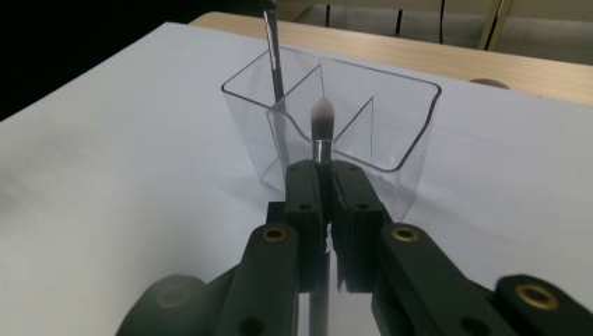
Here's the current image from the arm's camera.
Prompt: Find the depth of the spot at (x=465, y=174).
[A] 12.5 centimetres [B] 24.6 centimetres
Response: B

Prompt: Depth ordering question: the spot at (x=88, y=83) in front of the spot at (x=428, y=128) relative to the camera?
[A] No [B] Yes
Response: A

Prompt: How much distance separates the camera from the spot at (x=320, y=114)?
[A] 80.7 centimetres [B] 8.8 centimetres [C] 18.4 centimetres [D] 38.6 centimetres
Response: B

Prompt: What is the Euclidean distance between the spot at (x=88, y=83) and the spot at (x=428, y=128)?
[A] 49.7 centimetres [B] 33.9 centimetres
Response: A

Prompt: The spot at (x=446, y=143): how much farther than the spot at (x=526, y=191)?
[A] 2.2 centimetres [B] 4.2 centimetres [C] 8.2 centimetres
Response: B

Prompt: For this image, is the spot at (x=355, y=55) less than 19 centimetres away from the camera?
[A] Yes [B] No
Response: B

Prompt: How much is the distance from the spot at (x=446, y=143) to the spot at (x=355, y=55)?
[A] 84.1 centimetres [B] 10.6 centimetres [C] 42.2 centimetres [D] 21.1 centimetres
Response: D

